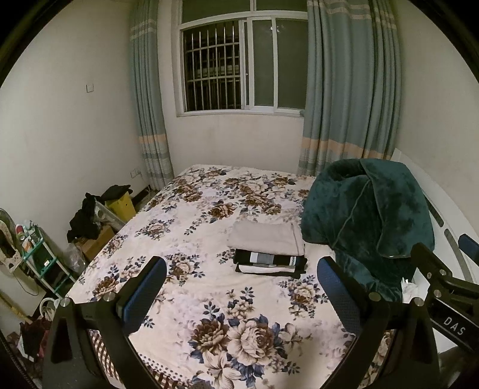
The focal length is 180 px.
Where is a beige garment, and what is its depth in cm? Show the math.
Position in the image: (278, 239)
Opposite edges: (229, 235), (302, 239)
Size in pixels = √((302 - 229)² + (239 - 235)²) = 73 px
Real size ≈ 31.2 cm
Depth = focal length · real size / size in pixels = 180 · 31.2 / 73 = 76.9 cm
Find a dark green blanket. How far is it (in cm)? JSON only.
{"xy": [366, 208], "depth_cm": 78.5}
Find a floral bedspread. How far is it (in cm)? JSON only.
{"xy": [227, 329], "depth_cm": 56.4}
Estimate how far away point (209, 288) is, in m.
0.71
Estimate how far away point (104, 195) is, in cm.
151.1
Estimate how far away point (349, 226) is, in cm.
78.4
